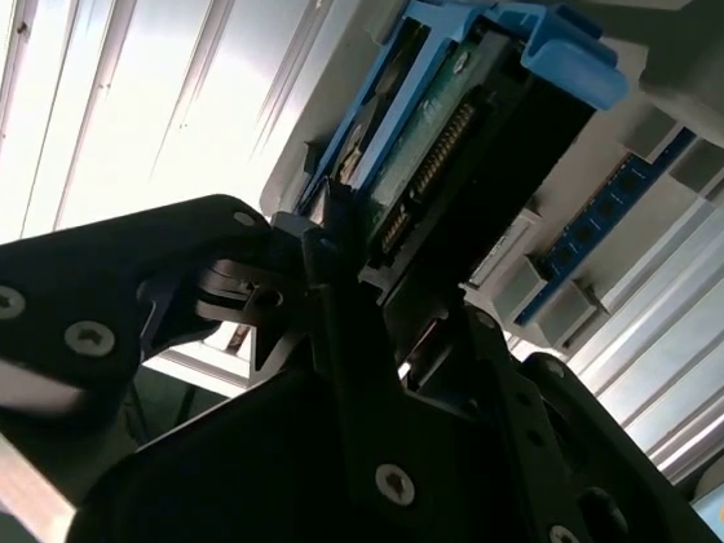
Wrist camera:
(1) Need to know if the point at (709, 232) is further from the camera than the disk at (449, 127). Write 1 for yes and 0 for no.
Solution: 1
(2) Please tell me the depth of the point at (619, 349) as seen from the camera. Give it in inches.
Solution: 13.6 in
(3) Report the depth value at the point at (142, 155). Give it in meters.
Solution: 0.266 m
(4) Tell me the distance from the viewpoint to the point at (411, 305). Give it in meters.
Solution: 0.118 m
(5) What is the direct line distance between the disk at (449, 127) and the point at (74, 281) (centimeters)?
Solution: 7.5 cm
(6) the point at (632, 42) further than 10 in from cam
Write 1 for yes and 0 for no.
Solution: 0
